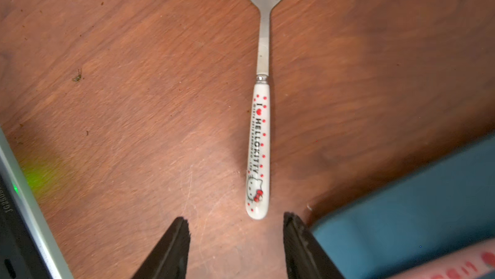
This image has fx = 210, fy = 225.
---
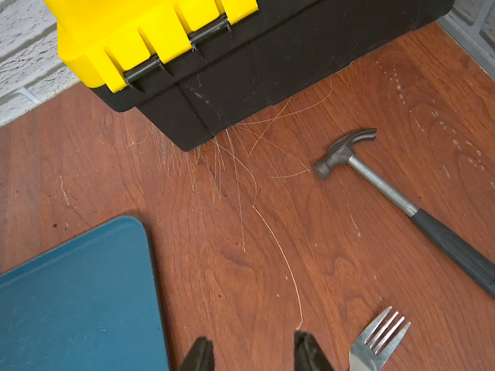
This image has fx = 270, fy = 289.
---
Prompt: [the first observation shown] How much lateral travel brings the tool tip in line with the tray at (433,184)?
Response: 4.5 inches right

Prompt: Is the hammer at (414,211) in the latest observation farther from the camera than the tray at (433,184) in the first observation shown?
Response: yes

